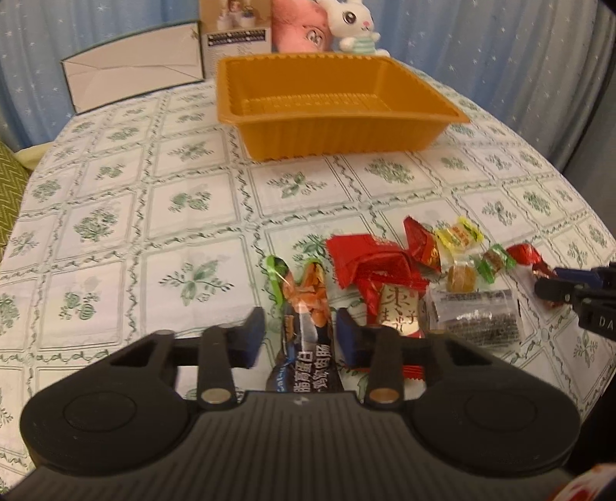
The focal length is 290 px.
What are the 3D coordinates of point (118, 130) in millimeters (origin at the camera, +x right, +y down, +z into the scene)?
(-267, -165, 334)

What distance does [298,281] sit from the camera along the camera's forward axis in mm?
200

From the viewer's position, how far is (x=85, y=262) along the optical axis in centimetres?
19.7

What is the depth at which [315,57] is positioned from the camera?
0.358m

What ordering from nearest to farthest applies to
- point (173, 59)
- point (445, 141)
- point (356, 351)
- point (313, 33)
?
point (356, 351) < point (445, 141) < point (173, 59) < point (313, 33)

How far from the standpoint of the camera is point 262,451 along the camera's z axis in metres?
0.044

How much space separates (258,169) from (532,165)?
0.429 meters

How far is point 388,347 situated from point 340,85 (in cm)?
41.9

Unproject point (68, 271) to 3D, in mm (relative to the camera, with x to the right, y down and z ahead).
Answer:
(-202, 24, 189)

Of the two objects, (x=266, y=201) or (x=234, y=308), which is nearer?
(x=234, y=308)

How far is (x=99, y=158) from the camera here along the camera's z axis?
0.959 ft

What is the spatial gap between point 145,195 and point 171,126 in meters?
0.141

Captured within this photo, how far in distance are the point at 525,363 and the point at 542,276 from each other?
0.075 metres

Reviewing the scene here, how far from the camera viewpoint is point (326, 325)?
15.7 cm

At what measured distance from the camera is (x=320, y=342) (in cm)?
14.9

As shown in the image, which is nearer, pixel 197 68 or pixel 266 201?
pixel 266 201

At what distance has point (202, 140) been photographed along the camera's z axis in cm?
31.4

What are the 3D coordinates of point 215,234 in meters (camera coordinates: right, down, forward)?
(-0.068, -0.007, 0.224)

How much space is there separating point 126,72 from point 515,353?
0.663 m

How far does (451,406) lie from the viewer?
0.051 m

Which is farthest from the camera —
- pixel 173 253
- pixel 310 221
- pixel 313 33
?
pixel 313 33

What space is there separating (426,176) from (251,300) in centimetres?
22.8
